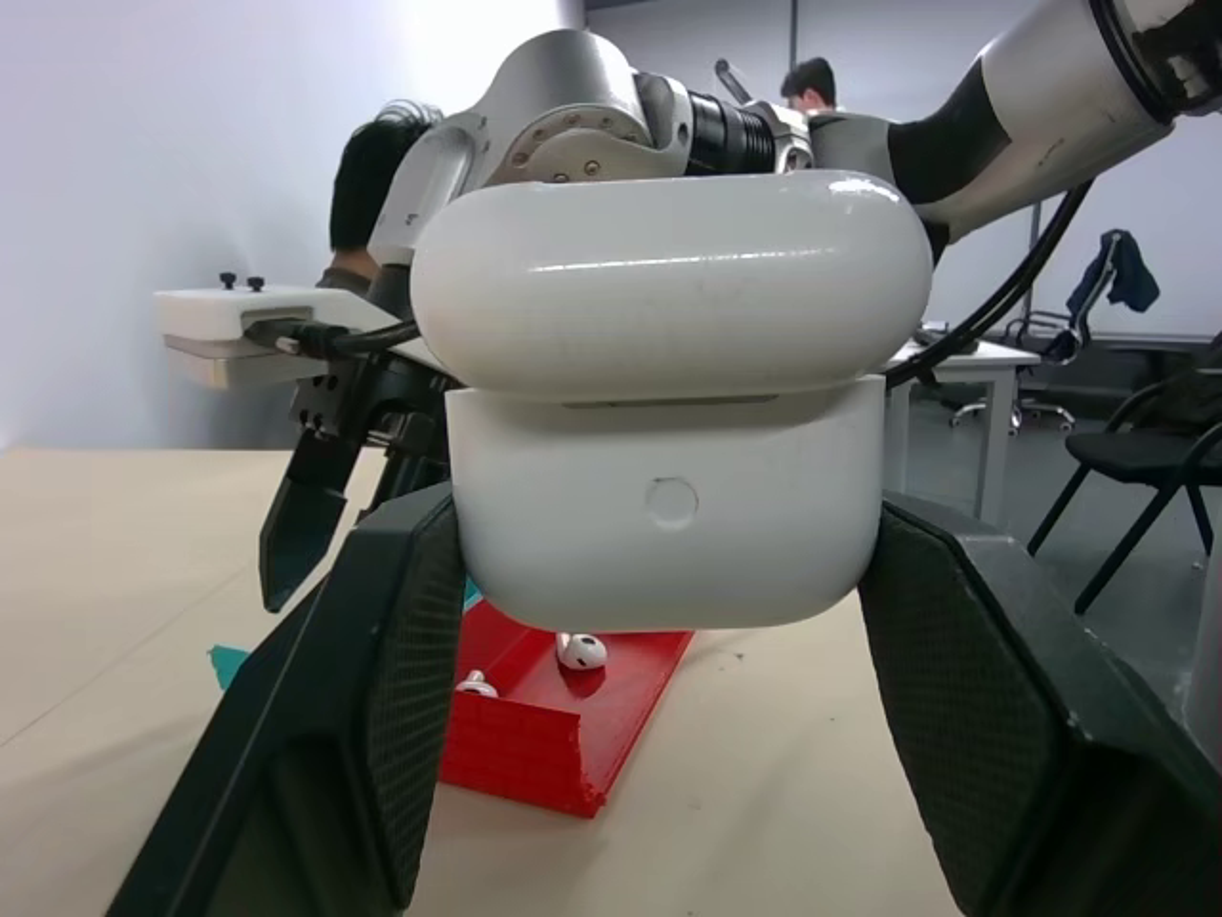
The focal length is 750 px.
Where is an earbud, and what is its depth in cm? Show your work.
Pixel: (579, 650)
Endpoints: (556, 651), (606, 651)
Span in the image = 606 − 556 = 50 px
Actual span ≈ 2.2 cm
Depth = focal length × actual span ÷ span in the image = 750 × 2.2 ÷ 50 = 33.0 cm
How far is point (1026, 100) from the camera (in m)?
0.272
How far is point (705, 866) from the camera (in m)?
0.226
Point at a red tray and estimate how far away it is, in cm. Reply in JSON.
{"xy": [548, 744], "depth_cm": 23.1}
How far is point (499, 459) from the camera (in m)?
0.087
